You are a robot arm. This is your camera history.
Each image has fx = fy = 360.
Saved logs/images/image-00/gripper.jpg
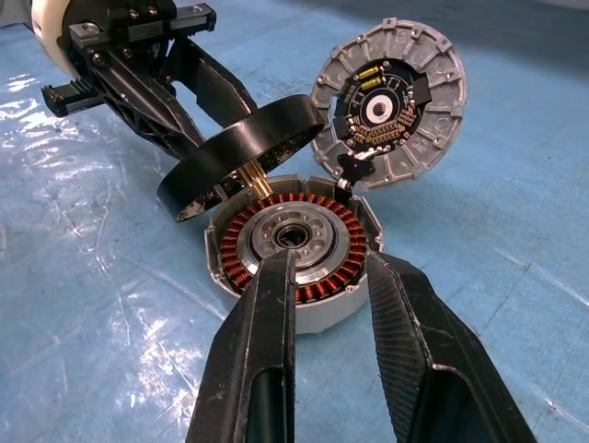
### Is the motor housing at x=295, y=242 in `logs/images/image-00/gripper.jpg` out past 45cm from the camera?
No

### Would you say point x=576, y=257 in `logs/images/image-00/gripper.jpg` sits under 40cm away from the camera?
Yes

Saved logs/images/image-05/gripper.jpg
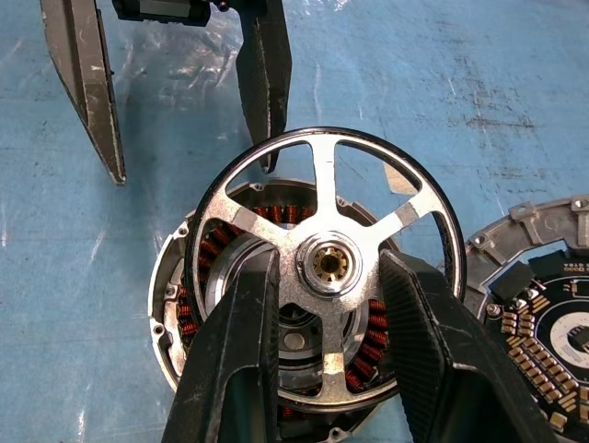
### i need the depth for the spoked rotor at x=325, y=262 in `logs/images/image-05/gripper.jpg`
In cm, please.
9.6cm

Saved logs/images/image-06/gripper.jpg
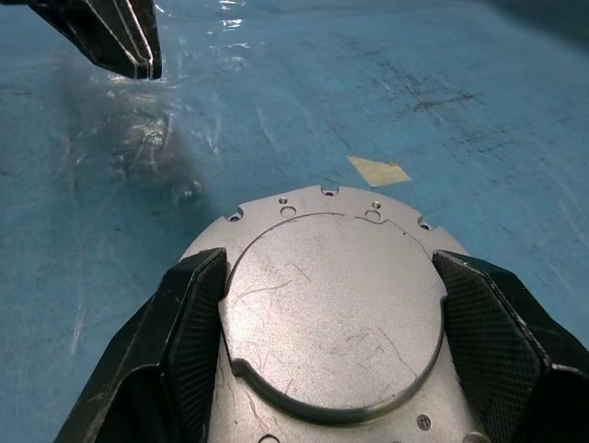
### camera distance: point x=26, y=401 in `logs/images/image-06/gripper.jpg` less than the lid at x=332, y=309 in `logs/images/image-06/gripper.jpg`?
No

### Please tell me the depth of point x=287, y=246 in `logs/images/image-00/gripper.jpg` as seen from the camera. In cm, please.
18.6cm

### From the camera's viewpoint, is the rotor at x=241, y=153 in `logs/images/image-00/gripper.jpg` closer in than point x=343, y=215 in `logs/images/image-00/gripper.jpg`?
Yes

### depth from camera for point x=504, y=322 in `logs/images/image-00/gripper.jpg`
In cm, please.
17.8cm

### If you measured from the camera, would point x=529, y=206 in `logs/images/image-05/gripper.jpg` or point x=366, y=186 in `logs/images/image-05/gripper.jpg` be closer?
Point x=529, y=206 in `logs/images/image-05/gripper.jpg`

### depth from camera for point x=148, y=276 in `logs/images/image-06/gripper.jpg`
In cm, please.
14.3cm

